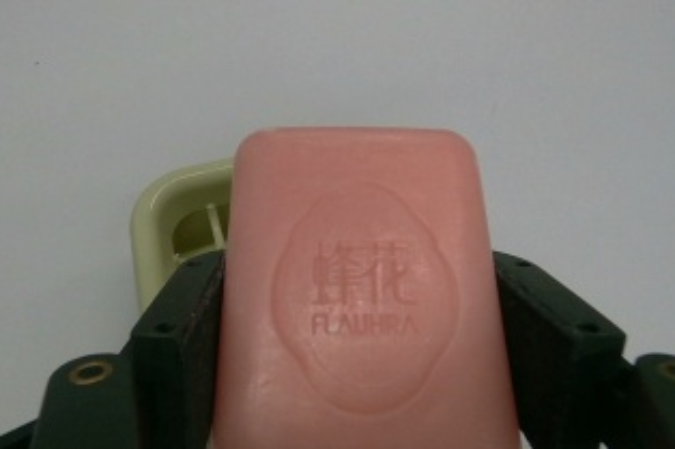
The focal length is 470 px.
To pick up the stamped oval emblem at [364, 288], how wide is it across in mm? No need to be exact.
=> around 31 mm
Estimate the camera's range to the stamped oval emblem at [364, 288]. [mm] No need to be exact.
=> around 79 mm
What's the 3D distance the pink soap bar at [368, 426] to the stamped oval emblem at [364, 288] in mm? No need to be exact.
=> around 22 mm
